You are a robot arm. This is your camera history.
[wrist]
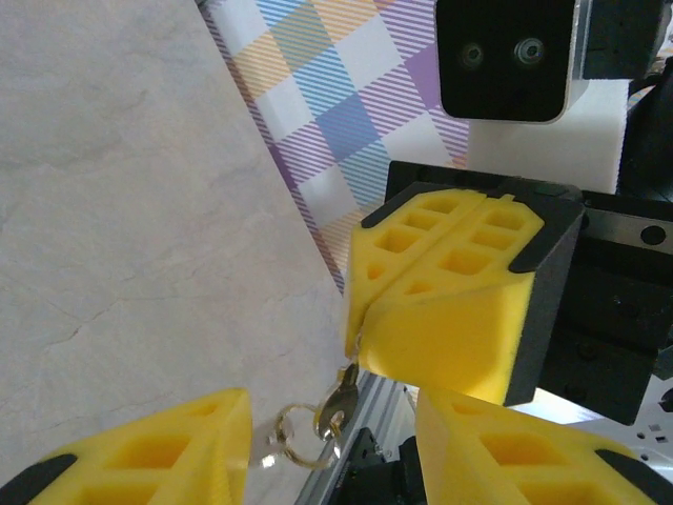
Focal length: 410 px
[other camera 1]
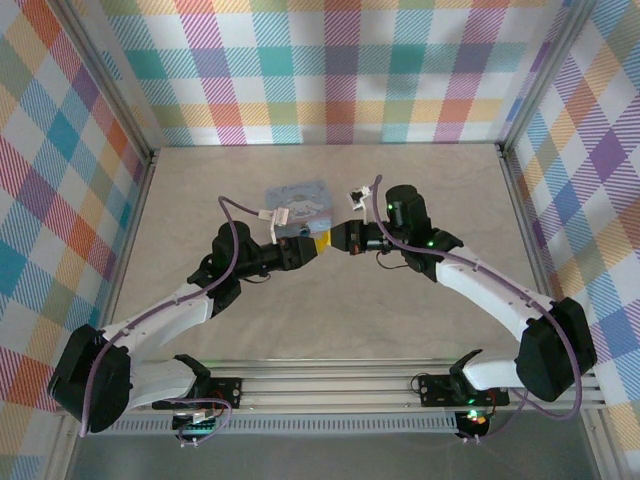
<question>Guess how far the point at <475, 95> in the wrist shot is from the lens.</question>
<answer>13.6cm</answer>
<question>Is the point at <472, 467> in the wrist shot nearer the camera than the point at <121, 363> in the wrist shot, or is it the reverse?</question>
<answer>the point at <472, 467> in the wrist shot</answer>
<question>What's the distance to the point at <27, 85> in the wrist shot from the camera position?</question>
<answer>33.5cm</answer>
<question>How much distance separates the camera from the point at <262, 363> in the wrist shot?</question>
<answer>44.5cm</answer>
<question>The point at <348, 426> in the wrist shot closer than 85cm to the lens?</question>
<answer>yep</answer>
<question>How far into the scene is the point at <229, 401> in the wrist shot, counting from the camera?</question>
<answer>8.3cm</answer>
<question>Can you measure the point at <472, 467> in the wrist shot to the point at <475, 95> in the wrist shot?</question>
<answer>11.6cm</answer>
